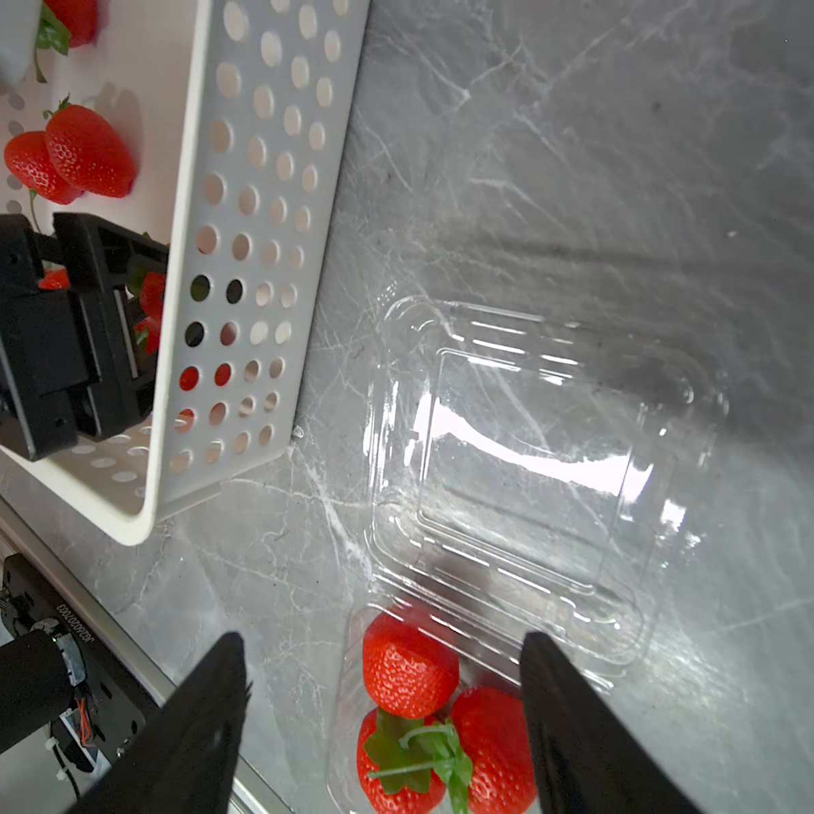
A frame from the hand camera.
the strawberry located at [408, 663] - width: 0.036 metres
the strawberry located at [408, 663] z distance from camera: 0.166 metres
